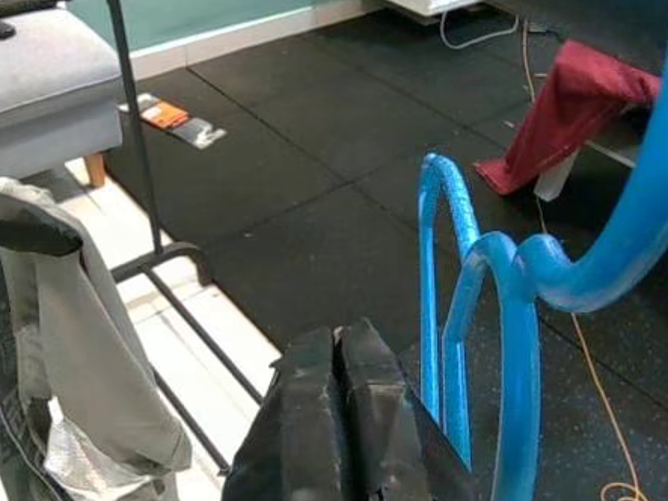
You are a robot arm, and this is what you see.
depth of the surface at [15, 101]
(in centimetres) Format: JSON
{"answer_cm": 109.6}

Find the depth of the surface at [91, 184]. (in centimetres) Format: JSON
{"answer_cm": 141.9}

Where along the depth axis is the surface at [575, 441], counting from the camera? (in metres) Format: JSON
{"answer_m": 1.000}

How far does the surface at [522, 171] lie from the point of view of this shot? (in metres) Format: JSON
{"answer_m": 1.356}

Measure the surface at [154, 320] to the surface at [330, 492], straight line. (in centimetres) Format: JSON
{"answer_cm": 112.2}

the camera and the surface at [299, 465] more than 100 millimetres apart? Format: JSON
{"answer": false}

